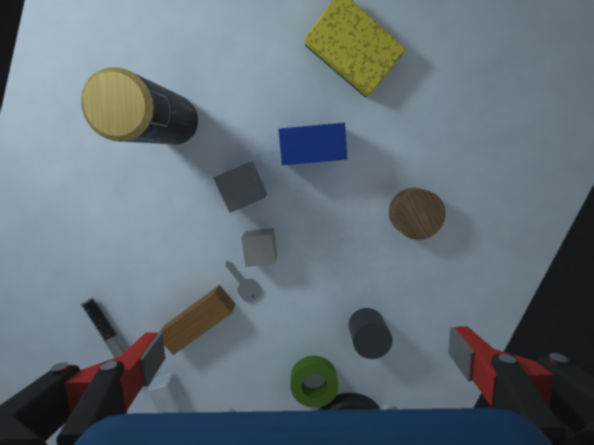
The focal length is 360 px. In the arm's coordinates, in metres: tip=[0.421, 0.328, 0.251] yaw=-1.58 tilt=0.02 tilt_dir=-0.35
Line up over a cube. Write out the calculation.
Cube: pixel (259, 247)
Spot straight below the gripper: (300, 214)
Error right in the image ≈ -0.046 m
Error up in the image ≈ -0.030 m
Image right, in the arm's axes = (cos(yaw), sin(yaw)) = (cos(-1.58), sin(-1.58)) = (-0.009, -1.000)
Image up, in the arm's axes = (-sin(yaw), cos(yaw)) = (1.000, -0.009)
Move = error right × image right + error up × image up = -0.046 × (-0.009, -1.000) + (-0.030) × (1.000, -0.009) = (-0.030, 0.046) m
Target = tip + move = (0.421, 0.328) + (-0.030, 0.046) = (0.391, 0.374) m
Length of the move = √((-0.030)² + 0.046²) = 0.055 m
Lined up already (within 0.02 m)? 0.055 ≥ 0.02, so no
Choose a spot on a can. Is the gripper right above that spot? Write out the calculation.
Can: pixel (136, 109)
Spot straight below the gripper: (300, 214)
Error right in the image ≈ -0.118 m
Error up in the image ≈ 0.104 m
Image right, in the arm's axes = (cos(yaw), sin(yaw)) = (cos(-1.58), sin(-1.58)) = (-0.009, -1.000)
Image up, in the arm's axes = (-sin(yaw), cos(yaw)) = (1.000, -0.009)
Move = error right × image right + error up × image up = -0.118 × (-0.009, -1.000) + 0.104 × (1.000, -0.009) = (0.105, 0.117) m
Target = tip + move = (0.421, 0.328) + (0.105, 0.117) = (0.526, 0.445) m
Length of the move = √(0.105² + 0.117²) = 0.157 m
Lined up (within 0.02 m)? 0.157 ≥ 0.02, so no
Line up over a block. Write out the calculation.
Block: pixel (313, 144)
Spot straight below the gripper: (300, 214)
Error right in the image ≈ 0.014 m
Error up in the image ≈ 0.077 m
Image right, in the arm's axes = (cos(yaw), sin(yaw)) = (cos(-1.58), sin(-1.58)) = (-0.009, -1.000)
Image up, in the arm's axes = (-sin(yaw), cos(yaw)) = (1.000, -0.009)
Move = error right × image right + error up × image up = 0.014 × (-0.009, -1.000) + 0.077 × (1.000, -0.009) = (0.077, -0.015) m
Target = tip + move = (0.421, 0.328) + (0.077, -0.015) = (0.498, 0.313) m
Length of the move = √(0.077² + (-0.015)²) = 0.078 m
Lined up already (within 0.02 m)? 0.078 ≥ 0.02, so no
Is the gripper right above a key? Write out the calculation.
Key: pixel (245, 285)
Spot straight below the gripper: (300, 214)
Error right in the image ≈ -0.067 m
Error up in the image ≈ -0.083 m
Image right, in the arm's axes = (cos(yaw), sin(yaw)) = (cos(-1.58), sin(-1.58)) = (-0.009, -1.000)
Image up, in the arm's axes = (-sin(yaw), cos(yaw)) = (1.000, -0.009)
Move = error right × image right + error up × image up = -0.067 × (-0.009, -1.000) + (-0.083) × (1.000, -0.009) = (-0.082, 0.068) m
Target = tip + move = (0.421, 0.328) + (-0.082, 0.068) = (0.339, 0.396) m
Length of the move = √((-0.082)² + 0.068²) = 0.107 m
Lined up (within 0.02 m)? 0.107 ≥ 0.02, so no
